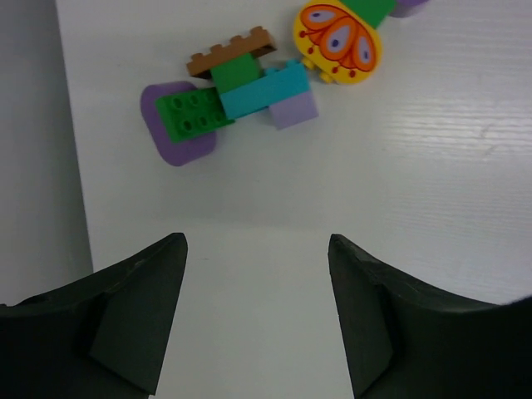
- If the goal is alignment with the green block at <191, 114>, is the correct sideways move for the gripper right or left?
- Left
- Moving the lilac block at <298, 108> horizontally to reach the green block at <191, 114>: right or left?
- Left
